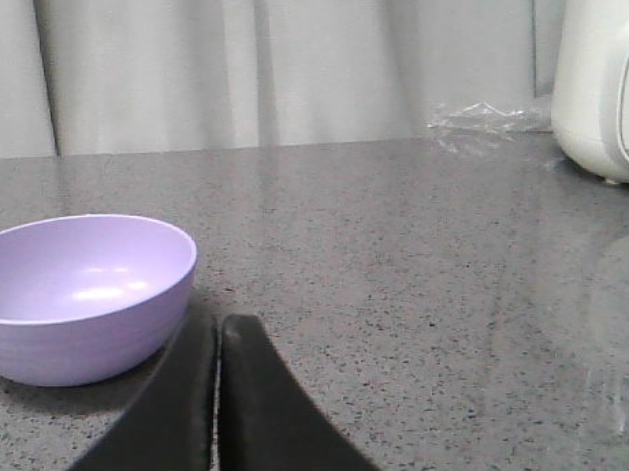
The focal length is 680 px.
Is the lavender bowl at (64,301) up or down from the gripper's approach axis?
Down.
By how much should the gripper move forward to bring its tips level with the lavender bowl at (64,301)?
Roughly 25.2 centimetres.
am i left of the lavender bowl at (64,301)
No.
